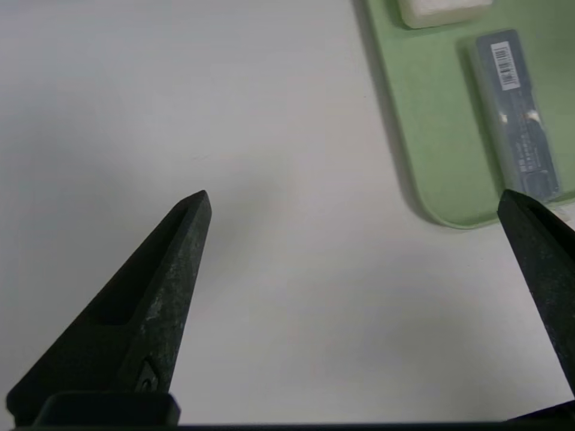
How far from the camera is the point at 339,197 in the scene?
0.905ft

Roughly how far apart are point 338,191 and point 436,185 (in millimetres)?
72

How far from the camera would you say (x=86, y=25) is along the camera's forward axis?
286 millimetres

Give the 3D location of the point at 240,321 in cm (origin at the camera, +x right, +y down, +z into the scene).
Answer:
(-3.2, 7.4, 27.5)

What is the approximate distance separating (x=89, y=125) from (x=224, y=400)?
8.45 inches

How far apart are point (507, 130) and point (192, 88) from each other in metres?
0.225

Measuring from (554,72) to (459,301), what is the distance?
18.7 cm

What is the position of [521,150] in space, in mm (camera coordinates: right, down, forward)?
(165, -46, 256)

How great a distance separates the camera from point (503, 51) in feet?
0.853

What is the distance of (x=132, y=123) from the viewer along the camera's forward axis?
28.2cm

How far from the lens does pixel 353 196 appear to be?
276 millimetres

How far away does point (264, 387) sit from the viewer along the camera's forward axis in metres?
0.273

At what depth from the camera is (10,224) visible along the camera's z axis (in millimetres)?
282

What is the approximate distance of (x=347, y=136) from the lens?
277 mm

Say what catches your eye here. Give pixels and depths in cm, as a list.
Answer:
- case (514,114): 25.7 cm
- tray (444,160): 27.2 cm
